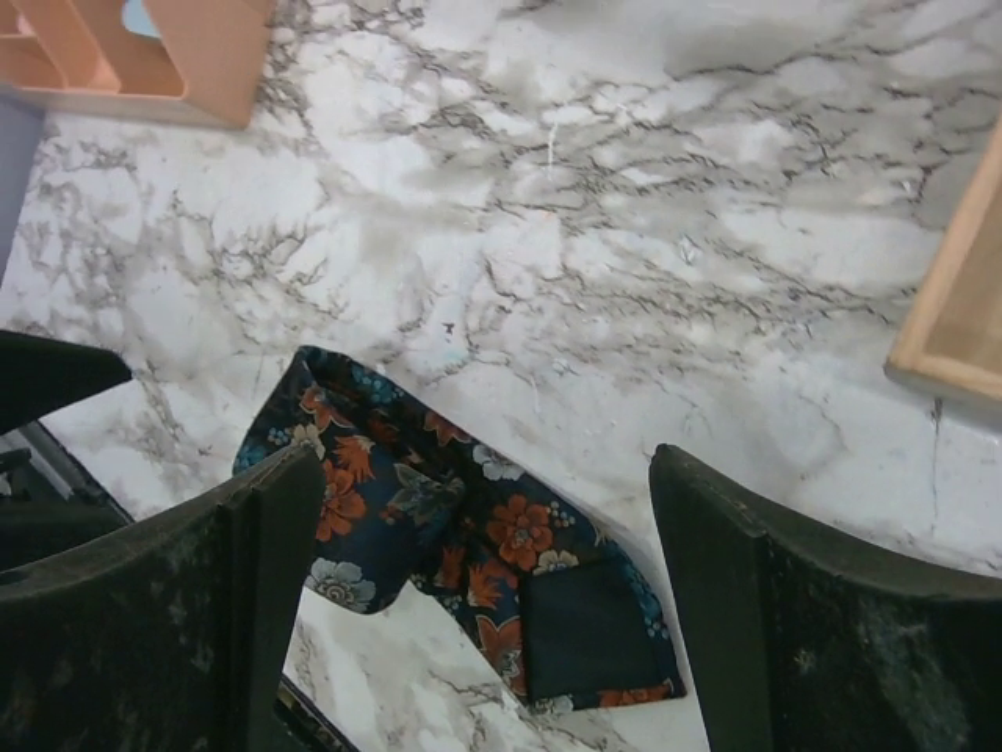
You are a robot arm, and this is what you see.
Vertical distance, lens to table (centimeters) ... 23
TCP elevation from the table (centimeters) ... 11
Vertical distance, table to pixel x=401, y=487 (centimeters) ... 6
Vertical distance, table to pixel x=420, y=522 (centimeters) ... 5
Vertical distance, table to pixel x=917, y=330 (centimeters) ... 5
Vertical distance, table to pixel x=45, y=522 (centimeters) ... 16
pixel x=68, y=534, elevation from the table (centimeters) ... 16
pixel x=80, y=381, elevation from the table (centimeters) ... 12
